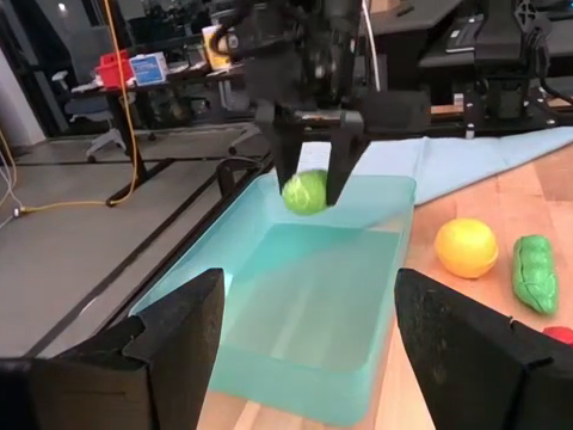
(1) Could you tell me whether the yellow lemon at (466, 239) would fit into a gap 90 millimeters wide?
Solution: yep
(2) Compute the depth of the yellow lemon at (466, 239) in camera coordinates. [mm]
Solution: 343
